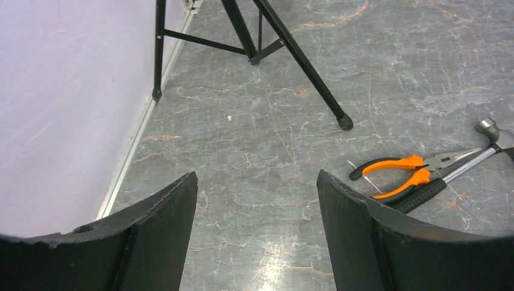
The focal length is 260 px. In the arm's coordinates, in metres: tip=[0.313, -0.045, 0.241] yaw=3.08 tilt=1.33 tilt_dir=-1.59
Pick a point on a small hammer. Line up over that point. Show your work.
Small hammer: pixel (500, 136)
Spot straight below the gripper: (292, 231)
Error right in the image ≈ 0.271 m
Error up in the image ≈ 0.102 m
Image right, in the arm's axes = (cos(yaw), sin(yaw)) = (cos(3.08), sin(3.08)) = (-0.998, 0.062)
Image up, in the arm's axes = (-sin(yaw), cos(yaw)) = (-0.062, -0.998)
Move = error right × image right + error up × image up = 0.271 × (-0.998, 0.062) + 0.102 × (-0.062, -0.998) = (-0.277, -0.085) m
New position = tip + move = (0.313, -0.045) + (-0.277, -0.085) = (0.036, -0.130) m
Distance to move = √((-0.277)² + (-0.085)²) = 0.290 m
Lined up before the move (within 0.02 m)? 0.290 ≥ 0.02, so no
